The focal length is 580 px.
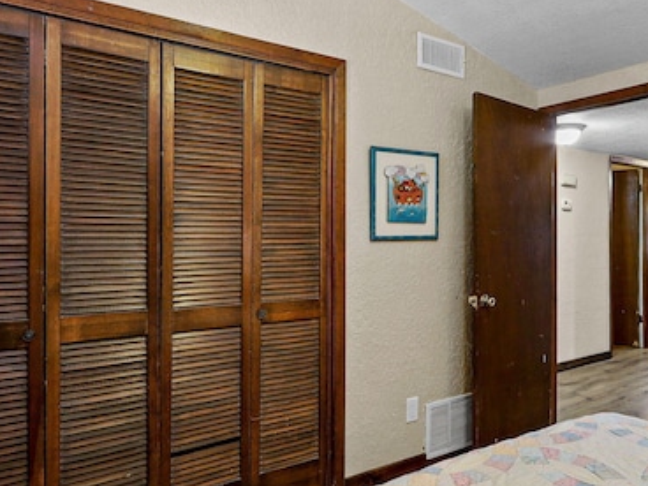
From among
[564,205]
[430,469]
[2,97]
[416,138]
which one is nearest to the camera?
[430,469]

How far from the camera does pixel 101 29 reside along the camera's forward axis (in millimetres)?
2273

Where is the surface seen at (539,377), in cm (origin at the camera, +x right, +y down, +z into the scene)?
(131, 81, 341)

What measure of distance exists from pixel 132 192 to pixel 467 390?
209 centimetres

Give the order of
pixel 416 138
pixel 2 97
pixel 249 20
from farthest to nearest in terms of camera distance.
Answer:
pixel 416 138 > pixel 249 20 > pixel 2 97

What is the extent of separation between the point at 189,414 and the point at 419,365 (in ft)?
3.95

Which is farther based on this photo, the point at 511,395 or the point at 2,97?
the point at 511,395

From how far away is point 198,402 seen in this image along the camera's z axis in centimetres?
252

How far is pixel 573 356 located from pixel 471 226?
2760 millimetres

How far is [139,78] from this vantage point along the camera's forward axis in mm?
2350

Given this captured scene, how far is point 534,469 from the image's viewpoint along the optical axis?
5.12 feet

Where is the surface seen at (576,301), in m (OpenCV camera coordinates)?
(2.42, 0.57, 5.31)

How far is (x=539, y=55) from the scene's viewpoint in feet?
10.3

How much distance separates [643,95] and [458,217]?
121 centimetres

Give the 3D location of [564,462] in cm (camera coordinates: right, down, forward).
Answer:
(68, 62, 159)

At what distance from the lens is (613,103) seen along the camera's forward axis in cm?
309

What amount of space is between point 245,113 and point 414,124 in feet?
3.08

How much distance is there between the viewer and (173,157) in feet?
7.90

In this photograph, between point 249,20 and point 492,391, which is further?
point 492,391

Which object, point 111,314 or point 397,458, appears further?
point 397,458

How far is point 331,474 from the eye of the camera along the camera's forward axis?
283 centimetres

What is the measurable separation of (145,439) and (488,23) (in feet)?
8.31

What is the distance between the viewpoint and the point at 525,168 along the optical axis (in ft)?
10.8
